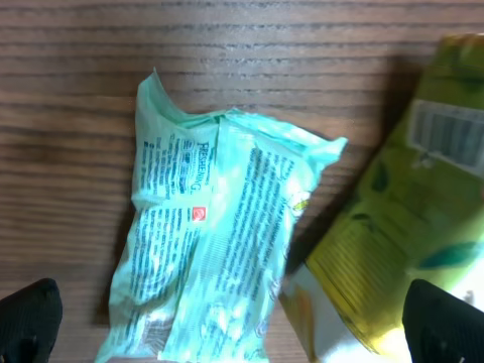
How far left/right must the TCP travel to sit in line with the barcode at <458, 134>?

right by 76 mm

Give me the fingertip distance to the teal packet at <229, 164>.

~44 mm

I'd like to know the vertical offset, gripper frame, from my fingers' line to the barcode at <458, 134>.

up by 40 mm

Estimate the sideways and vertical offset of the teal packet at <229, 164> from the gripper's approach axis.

right by 2 mm; up by 27 mm

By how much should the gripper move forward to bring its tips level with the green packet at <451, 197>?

~21 mm

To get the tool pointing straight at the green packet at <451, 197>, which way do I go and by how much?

right by 73 mm; up by 22 mm

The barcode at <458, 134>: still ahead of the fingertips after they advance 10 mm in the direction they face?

yes

